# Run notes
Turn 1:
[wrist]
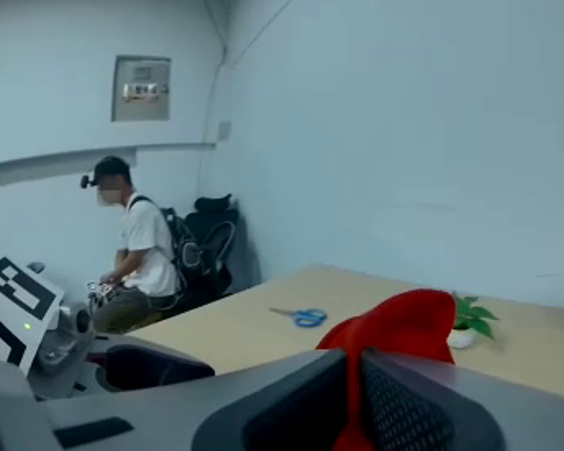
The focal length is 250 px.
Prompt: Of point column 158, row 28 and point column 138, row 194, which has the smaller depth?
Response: point column 138, row 194

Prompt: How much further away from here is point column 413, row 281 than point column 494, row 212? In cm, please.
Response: 25.8 centimeters

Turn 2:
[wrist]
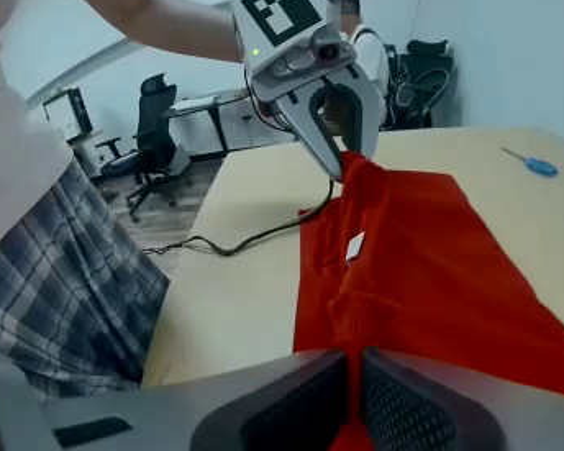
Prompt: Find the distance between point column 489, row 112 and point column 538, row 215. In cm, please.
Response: 128.9 centimeters

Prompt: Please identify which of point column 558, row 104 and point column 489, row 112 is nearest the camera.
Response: point column 558, row 104

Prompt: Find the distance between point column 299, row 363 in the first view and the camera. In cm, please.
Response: 9.2 centimeters

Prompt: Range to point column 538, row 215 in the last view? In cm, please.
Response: 24.9 centimeters

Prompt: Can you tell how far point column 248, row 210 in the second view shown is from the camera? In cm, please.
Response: 42.0 centimeters

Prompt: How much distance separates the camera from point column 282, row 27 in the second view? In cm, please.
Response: 18.0 centimeters

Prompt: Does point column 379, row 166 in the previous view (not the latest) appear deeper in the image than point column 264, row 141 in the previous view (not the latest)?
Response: no

